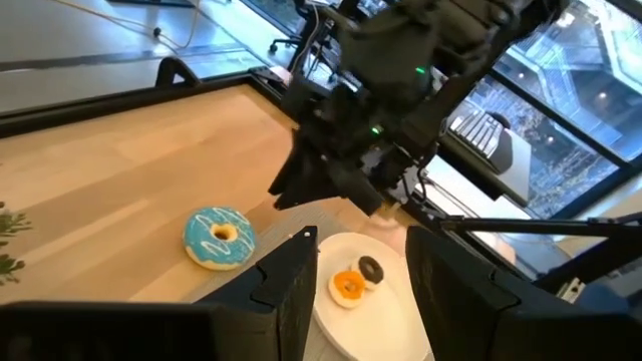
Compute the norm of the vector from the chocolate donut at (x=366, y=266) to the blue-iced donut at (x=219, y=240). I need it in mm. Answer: 212 millimeters.
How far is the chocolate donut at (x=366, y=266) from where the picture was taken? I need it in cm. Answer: 46.8 centimeters.
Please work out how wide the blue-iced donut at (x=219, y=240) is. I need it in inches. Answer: 3.2 inches.
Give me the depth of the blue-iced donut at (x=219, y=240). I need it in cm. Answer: 37.6 centimeters.
